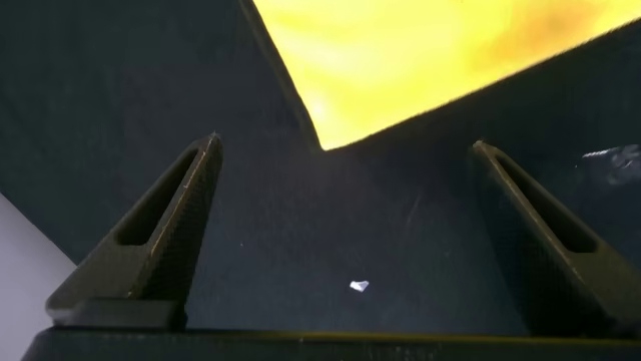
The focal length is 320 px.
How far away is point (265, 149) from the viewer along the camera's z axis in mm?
240

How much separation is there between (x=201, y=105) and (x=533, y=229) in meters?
0.217

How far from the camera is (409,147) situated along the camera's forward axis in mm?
219

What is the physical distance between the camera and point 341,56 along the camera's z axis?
0.204m

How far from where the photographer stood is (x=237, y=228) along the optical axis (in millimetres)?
271

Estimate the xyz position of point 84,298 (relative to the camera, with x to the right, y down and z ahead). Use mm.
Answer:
(-46, 24, 64)

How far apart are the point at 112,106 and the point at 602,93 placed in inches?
13.01

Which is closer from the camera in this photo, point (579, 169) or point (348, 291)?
point (579, 169)

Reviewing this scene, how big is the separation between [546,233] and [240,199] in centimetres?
21.4

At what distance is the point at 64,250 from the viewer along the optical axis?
32.6 centimetres

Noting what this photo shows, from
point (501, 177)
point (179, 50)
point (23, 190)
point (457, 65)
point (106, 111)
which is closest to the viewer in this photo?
point (501, 177)

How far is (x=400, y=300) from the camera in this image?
0.265 m

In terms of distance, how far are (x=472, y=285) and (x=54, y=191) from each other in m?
0.373

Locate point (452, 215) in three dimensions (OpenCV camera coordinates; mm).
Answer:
(99, 26, 231)

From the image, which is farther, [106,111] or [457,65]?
[106,111]

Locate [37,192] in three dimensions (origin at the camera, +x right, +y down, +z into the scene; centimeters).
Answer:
(-26.2, 1.2, 30.3)

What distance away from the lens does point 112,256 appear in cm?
7.2

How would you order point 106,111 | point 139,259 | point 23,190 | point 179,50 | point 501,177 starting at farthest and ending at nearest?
point 23,190 > point 106,111 > point 179,50 > point 501,177 > point 139,259

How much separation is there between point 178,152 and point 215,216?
5.9cm

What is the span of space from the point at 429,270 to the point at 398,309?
0.046 metres

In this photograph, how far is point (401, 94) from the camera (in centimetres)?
20.4

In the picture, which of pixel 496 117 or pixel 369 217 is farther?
pixel 369 217

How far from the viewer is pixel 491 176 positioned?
101mm
